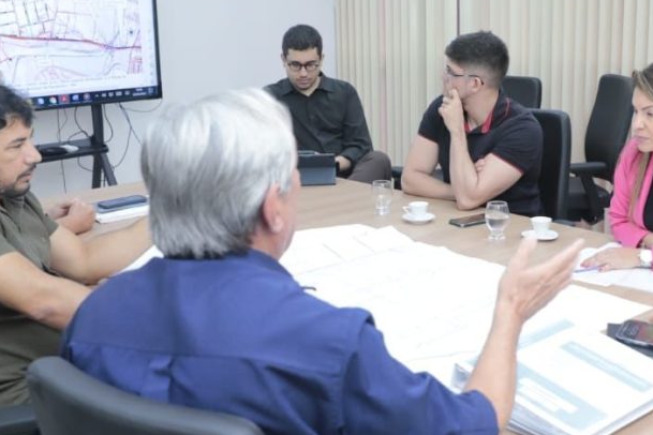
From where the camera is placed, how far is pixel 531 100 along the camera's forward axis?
4230 millimetres

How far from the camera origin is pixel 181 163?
3.60 ft

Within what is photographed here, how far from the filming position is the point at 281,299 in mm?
1026

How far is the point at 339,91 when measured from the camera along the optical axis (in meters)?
4.56

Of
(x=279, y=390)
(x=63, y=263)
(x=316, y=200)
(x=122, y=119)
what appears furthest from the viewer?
(x=122, y=119)

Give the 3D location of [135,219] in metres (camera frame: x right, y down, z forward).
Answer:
(-0.65, 0.01, 2.83)

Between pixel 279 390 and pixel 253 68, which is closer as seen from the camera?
pixel 279 390

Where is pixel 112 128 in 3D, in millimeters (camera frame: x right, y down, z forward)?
(-1281, -536, 5014)

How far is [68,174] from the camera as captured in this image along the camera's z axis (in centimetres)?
488

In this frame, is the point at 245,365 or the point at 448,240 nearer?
the point at 245,365

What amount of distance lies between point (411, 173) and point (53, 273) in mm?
1382

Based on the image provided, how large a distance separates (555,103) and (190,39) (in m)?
2.29

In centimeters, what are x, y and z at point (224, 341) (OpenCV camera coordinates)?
(-12, 15, 99)

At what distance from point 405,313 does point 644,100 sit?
3.38 ft

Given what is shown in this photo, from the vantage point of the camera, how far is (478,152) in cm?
301

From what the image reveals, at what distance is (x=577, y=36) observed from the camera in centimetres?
442

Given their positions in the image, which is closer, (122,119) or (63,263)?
(63,263)

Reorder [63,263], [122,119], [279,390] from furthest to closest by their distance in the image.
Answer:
[122,119] → [63,263] → [279,390]

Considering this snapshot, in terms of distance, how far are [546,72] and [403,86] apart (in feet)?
3.66

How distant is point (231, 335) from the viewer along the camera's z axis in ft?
3.26

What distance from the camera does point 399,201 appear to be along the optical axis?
2978mm

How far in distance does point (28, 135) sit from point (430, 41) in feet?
11.5

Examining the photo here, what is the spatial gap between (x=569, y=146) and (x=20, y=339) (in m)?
2.00
